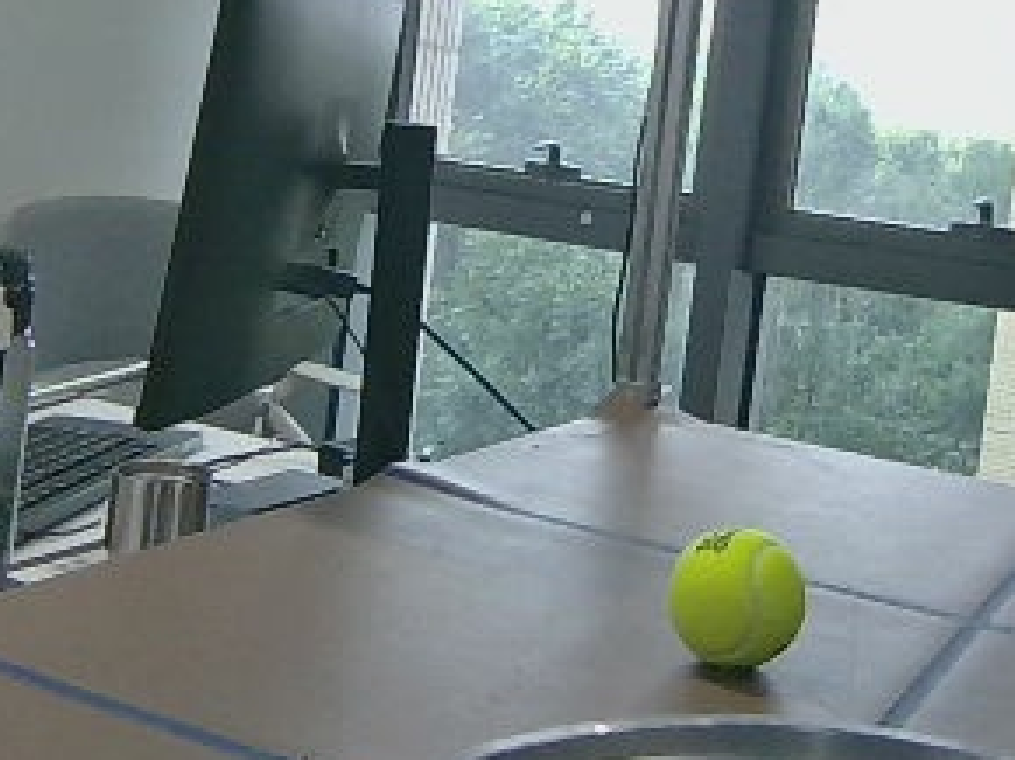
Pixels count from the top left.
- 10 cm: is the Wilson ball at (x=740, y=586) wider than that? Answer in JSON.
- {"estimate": false}
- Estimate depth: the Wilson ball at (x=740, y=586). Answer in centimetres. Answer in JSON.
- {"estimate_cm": 76.4}
